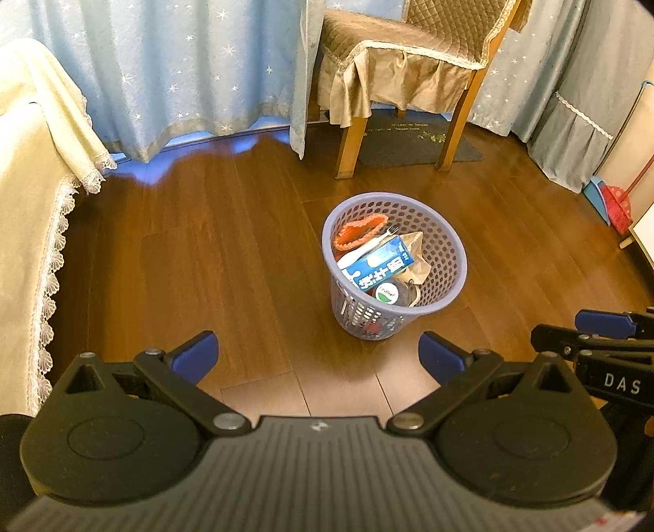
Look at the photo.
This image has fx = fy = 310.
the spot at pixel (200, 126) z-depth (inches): 34
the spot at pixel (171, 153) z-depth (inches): 35
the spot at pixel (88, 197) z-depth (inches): 29
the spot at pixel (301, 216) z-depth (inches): 30
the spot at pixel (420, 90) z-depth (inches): 26
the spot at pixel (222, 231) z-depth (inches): 28
